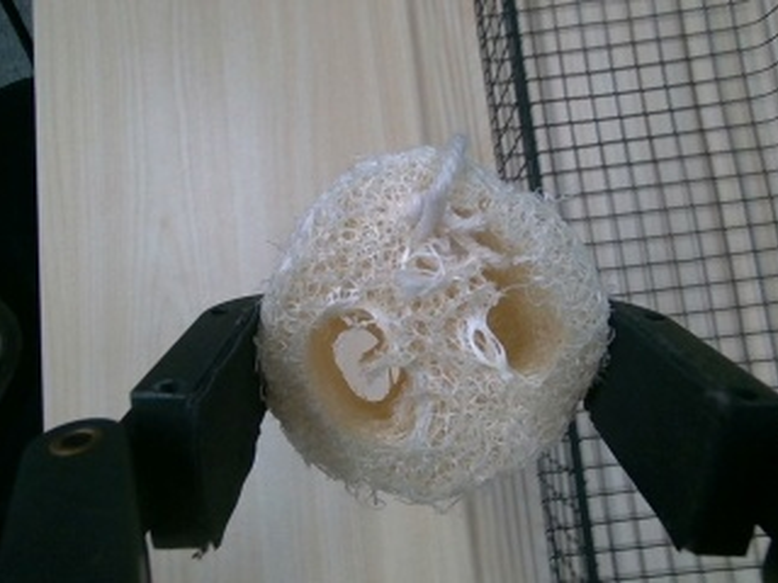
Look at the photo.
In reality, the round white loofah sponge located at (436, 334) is 2.1 inches wide.
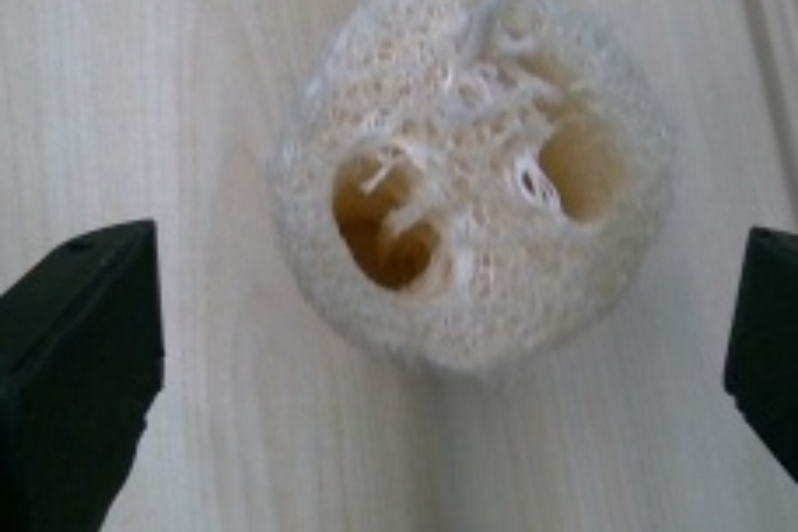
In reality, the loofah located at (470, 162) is 2.3 inches wide.
